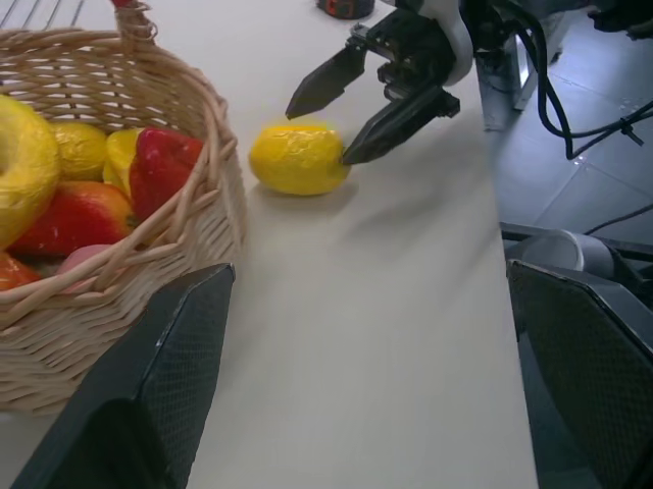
* **the lemon at [296, 160] grasp width (m):** 0.06
* **the lemon at [296, 160] observed depth (m):** 0.27
